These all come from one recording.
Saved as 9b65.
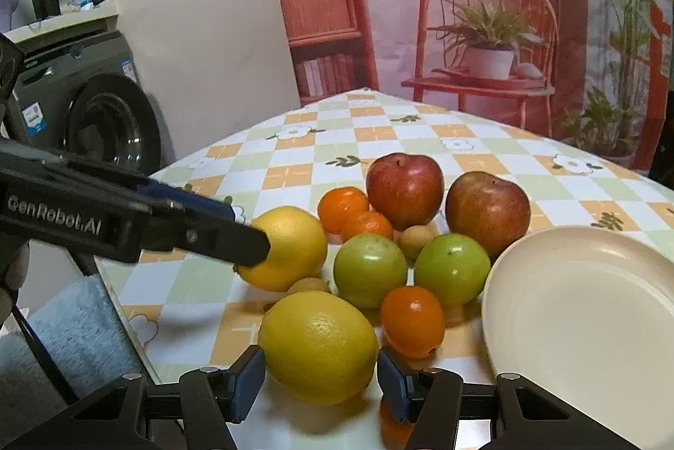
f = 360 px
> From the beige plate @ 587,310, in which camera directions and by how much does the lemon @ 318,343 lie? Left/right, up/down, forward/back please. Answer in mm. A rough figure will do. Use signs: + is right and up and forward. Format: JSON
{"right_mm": -180, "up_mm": -1, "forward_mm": -53}
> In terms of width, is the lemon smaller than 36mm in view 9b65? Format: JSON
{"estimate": false}
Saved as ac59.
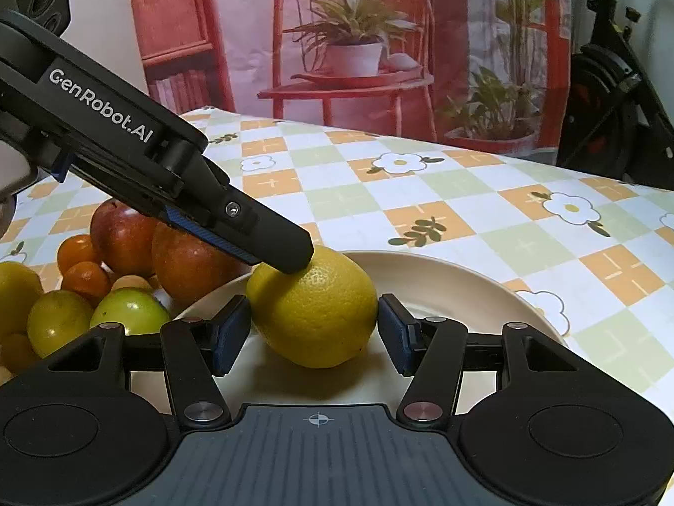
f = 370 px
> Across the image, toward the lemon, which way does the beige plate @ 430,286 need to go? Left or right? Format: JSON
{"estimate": "left"}
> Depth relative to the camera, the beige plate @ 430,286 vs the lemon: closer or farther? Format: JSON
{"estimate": "farther"}
